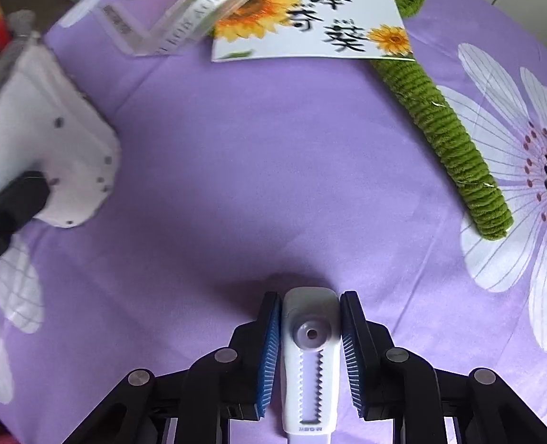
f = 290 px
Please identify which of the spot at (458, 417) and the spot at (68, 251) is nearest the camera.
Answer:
The spot at (458, 417)
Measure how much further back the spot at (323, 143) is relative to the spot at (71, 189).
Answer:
3.1 centimeters
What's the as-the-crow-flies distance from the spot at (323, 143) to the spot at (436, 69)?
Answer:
11.0 centimeters
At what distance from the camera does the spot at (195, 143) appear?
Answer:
14.7 centimeters
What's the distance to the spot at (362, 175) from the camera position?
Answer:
14.3 centimeters
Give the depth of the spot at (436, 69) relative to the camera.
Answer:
16.2 centimeters
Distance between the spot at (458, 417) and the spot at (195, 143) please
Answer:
16.1 centimeters
